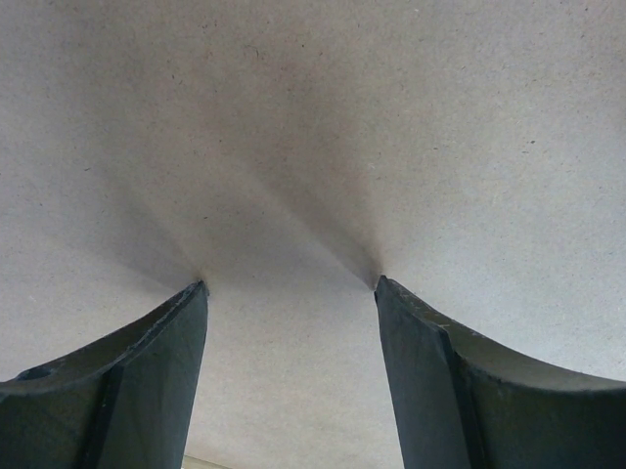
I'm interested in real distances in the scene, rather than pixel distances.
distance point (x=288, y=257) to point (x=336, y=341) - 0.053 metres.
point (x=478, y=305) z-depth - 0.171 metres.
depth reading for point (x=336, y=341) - 0.179 metres.
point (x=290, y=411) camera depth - 0.213 metres.
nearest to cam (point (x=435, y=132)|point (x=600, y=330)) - Point (x=435, y=132).
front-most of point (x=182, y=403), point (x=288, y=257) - Point (x=182, y=403).
